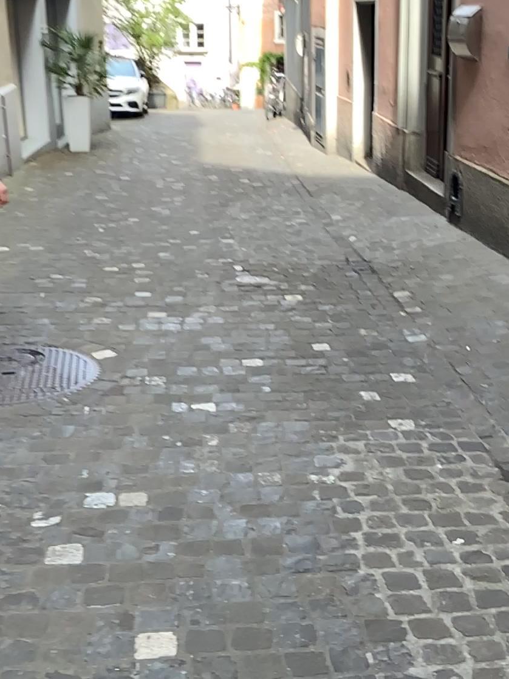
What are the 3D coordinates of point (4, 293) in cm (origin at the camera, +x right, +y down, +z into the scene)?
(-128, -24, 500)

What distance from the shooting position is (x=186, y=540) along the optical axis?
108 inches

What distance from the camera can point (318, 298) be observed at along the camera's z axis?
490 cm

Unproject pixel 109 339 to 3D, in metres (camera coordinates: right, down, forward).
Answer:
(-0.64, 0.00, 4.32)

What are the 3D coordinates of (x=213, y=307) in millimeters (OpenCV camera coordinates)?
(-199, -159, 4762)

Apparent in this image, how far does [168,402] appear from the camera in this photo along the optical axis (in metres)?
3.66

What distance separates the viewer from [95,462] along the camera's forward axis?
3175mm

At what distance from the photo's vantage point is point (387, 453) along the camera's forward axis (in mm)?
3270

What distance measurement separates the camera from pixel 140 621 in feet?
7.82

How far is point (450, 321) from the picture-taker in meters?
4.50

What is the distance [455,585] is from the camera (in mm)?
2535

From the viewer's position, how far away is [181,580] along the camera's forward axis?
2.54 meters

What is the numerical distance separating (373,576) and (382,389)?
4.27 feet
